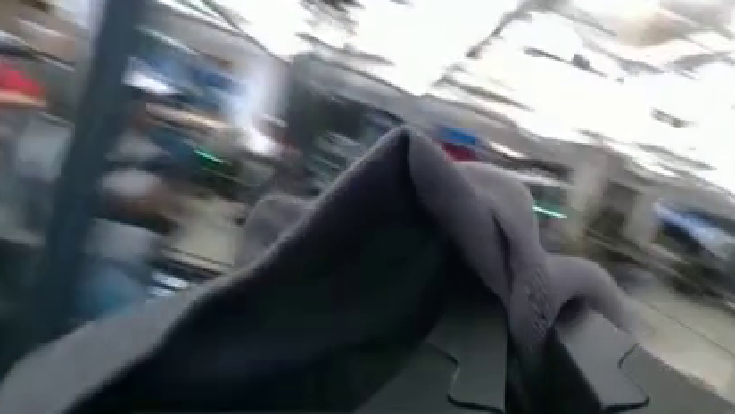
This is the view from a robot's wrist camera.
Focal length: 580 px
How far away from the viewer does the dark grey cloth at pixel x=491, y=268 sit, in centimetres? The depth is 9.1 centimetres.
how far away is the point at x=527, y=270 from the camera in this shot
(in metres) Roughly 0.088 metres.
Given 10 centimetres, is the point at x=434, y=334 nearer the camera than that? Yes.
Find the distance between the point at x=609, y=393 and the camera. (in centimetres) I'd estimate 6.0 centimetres.
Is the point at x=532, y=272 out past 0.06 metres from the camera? Yes.
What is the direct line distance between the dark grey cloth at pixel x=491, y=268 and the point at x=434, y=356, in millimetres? Estimated: 24 millimetres.
